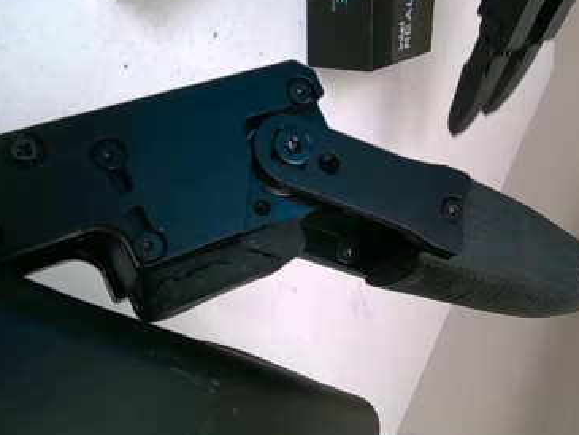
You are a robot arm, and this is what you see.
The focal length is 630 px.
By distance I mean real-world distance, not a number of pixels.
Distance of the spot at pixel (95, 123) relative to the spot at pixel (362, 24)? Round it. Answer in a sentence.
A straight line from the spot at pixel (362, 24) to the spot at pixel (95, 123) would be 27 cm long.
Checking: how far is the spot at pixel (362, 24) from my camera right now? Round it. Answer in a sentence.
The spot at pixel (362, 24) has a depth from the camera of 33 cm.
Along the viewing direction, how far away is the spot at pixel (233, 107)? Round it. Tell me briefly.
The spot at pixel (233, 107) sits 9 cm from the camera.
